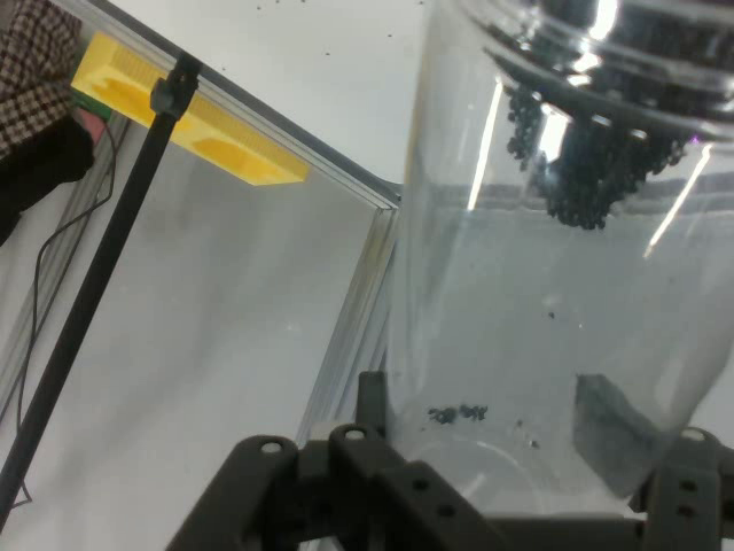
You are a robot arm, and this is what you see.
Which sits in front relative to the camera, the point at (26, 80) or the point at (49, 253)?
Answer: The point at (26, 80)
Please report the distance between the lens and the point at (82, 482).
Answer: 146 cm
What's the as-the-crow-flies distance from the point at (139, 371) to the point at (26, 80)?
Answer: 61 cm
